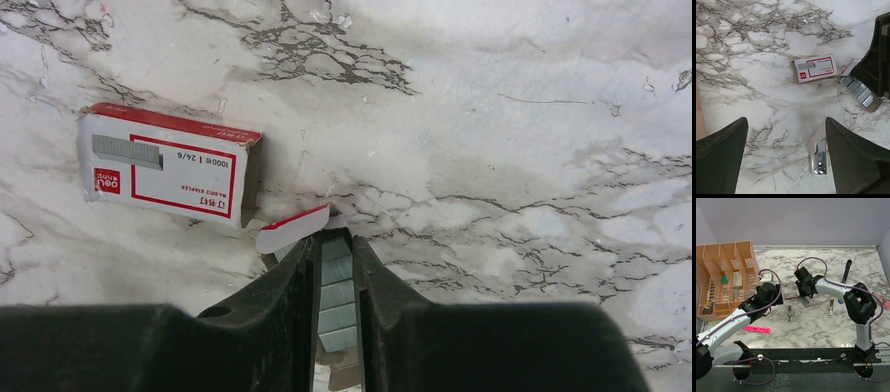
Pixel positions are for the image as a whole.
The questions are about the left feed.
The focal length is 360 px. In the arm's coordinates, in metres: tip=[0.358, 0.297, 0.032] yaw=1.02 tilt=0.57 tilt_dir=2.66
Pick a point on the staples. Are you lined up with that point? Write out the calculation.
Staples: at (336, 290)
Spot straight below the gripper: (337, 232)
Gap right in the picture ≈ -0.002 m
Gap up in the picture ≈ -0.032 m
Picture right, in the arm's axes = (cos(yaw), sin(yaw)) = (cos(1.02), sin(1.02)) = (0.523, 0.852)
Picture up, in the arm's axes = (-sin(yaw), cos(yaw)) = (-0.852, 0.523)
Move = gap right × picture right + gap up × picture up = -0.002 × (0.523, 0.852) + (-0.032) × (-0.852, 0.523) = (0.026, -0.018) m
Goal = tip + move = (0.358, 0.297) + (0.026, -0.018) = (0.384, 0.279) m
Length of the move = √(0.026² + (-0.018)²) = 0.032 m
Lined up (within 0.02 m)? 0.032 ≥ 0.02, so no
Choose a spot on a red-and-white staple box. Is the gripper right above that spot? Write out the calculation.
Red-and-white staple box: at (168, 167)
Spot straight below the gripper: (337, 232)
Gap right in the picture ≈ -0.066 m
Gap up in the picture ≈ 0.032 m
Picture right, in the arm's axes = (cos(yaw), sin(yaw)) = (cos(1.02), sin(1.02)) = (0.523, 0.852)
Picture up, in the arm's axes = (-sin(yaw), cos(yaw)) = (-0.852, 0.523)
Move = gap right × picture right + gap up × picture up = -0.066 × (0.523, 0.852) + 0.032 × (-0.852, 0.523) = (-0.062, -0.039) m
Goal = tip + move = (0.358, 0.297) + (-0.062, -0.039) = (0.296, 0.258) m
Length of the move = √((-0.062)² + (-0.039)²) = 0.073 m
Lined up (within 0.02 m)? 0.073 ≥ 0.02, so no
